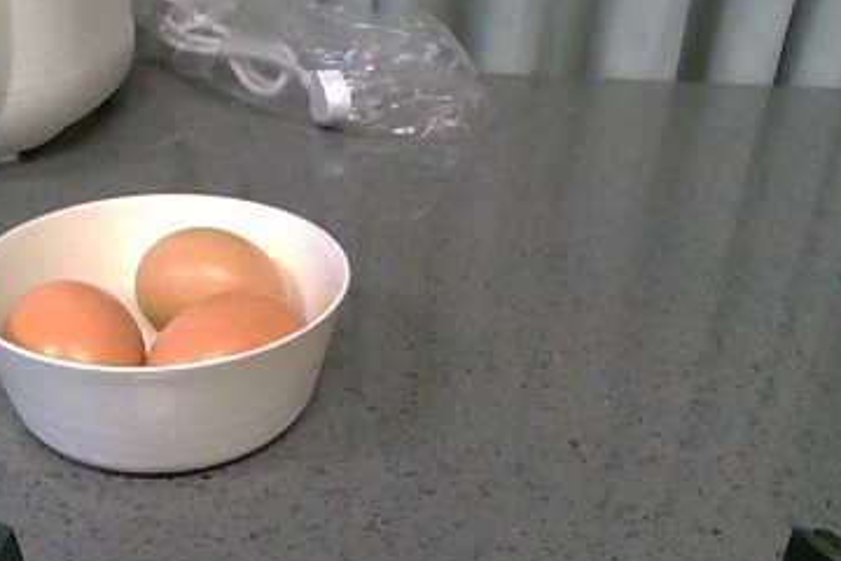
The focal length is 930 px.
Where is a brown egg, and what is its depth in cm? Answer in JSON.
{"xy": [75, 321], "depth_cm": 27.2}
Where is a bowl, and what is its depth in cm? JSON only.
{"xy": [195, 414], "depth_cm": 25.6}
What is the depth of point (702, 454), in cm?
29.3
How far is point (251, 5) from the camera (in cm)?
62.6
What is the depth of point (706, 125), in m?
0.591
